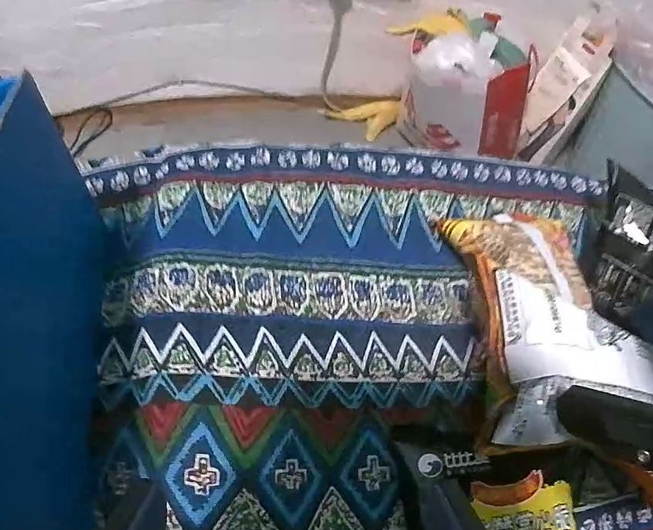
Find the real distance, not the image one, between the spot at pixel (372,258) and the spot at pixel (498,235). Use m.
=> 0.066
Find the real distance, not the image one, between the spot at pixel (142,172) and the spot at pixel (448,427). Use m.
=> 0.211
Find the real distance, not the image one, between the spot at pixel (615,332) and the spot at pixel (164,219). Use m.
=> 0.213
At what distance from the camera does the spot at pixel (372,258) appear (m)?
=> 0.246
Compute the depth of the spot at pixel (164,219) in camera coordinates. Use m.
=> 0.230
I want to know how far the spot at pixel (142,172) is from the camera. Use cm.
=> 25.5
